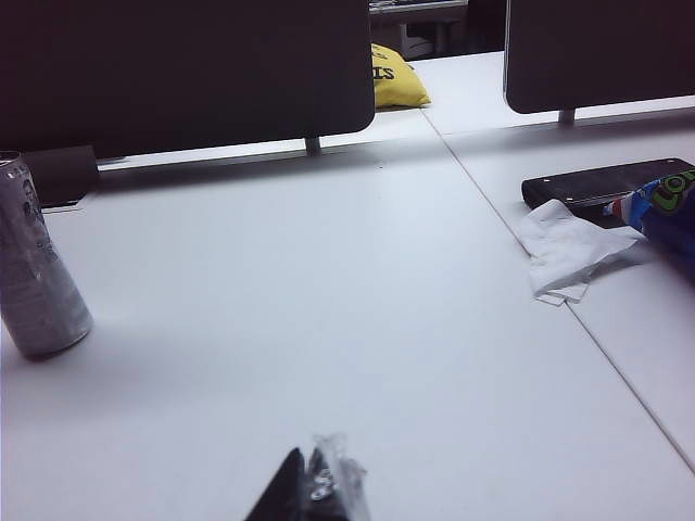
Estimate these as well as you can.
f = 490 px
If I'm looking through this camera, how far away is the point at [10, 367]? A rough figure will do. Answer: Looks like 37 centimeters.
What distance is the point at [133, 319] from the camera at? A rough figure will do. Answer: The point at [133, 319] sits about 41 centimeters away.
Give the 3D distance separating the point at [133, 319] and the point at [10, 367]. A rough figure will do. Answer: That's roughly 9 centimeters.
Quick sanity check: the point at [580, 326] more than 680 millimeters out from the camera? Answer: No.
